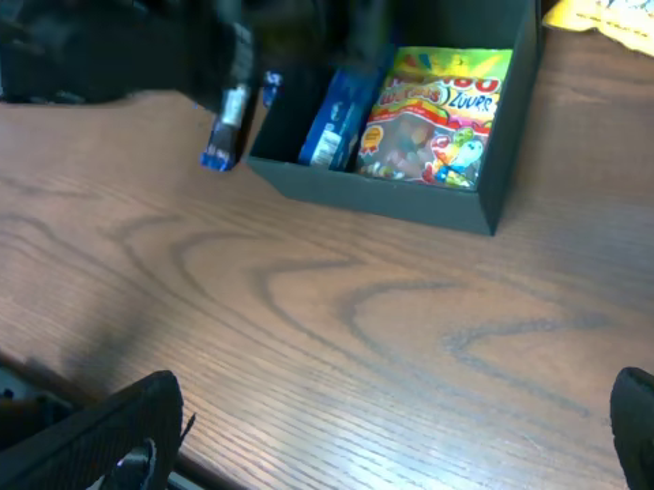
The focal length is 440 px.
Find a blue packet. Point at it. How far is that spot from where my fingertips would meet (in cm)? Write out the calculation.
Where the fingertips would meet: pixel (388, 404), depth ≈ 9.5 cm
Blue packet: pixel (356, 86), depth ≈ 40.5 cm
Forward = object depth - fingertip depth = 40.5 - 9.5 = 31.0 cm
Right of the fingertips ≈ -3.1 cm
Down from the fingertips ≈ -17.8 cm
Total distance = sqrt(forward^2 + right^2 + down^2) = sqrt(31.0^2 + (-3.1)^2 + (-17.8)^2) = 35.9 cm
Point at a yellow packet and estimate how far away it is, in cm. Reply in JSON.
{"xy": [643, 22], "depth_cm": 35.2}
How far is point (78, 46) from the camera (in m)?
0.177
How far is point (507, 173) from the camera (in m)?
0.357
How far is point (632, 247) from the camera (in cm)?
31.8
